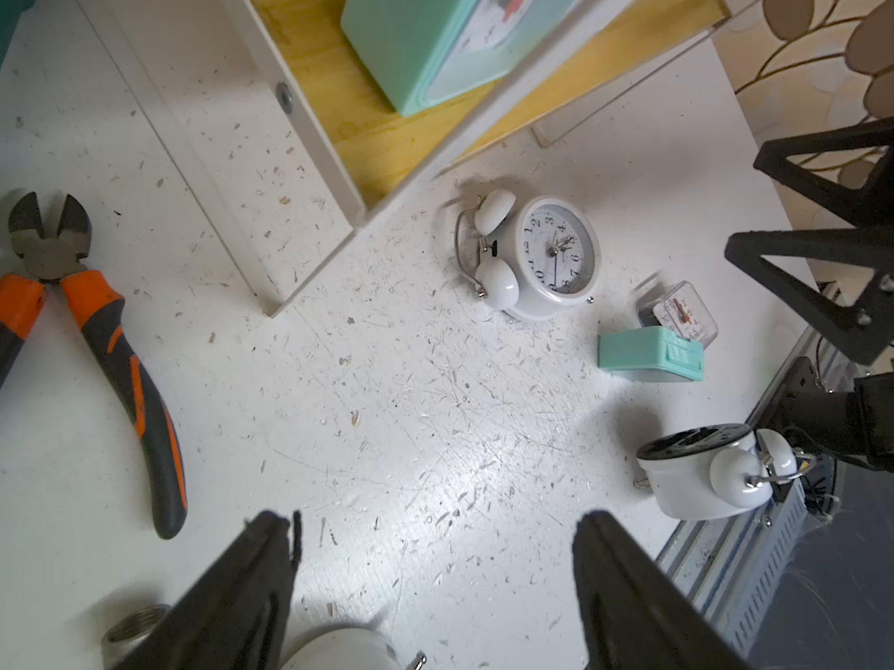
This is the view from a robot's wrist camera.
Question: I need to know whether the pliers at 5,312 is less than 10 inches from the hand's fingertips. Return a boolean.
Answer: true

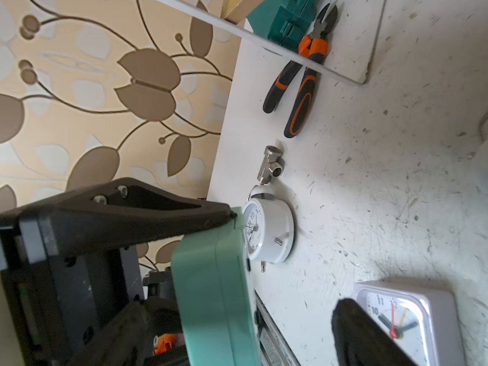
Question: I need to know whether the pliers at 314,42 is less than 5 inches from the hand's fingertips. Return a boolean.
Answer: false

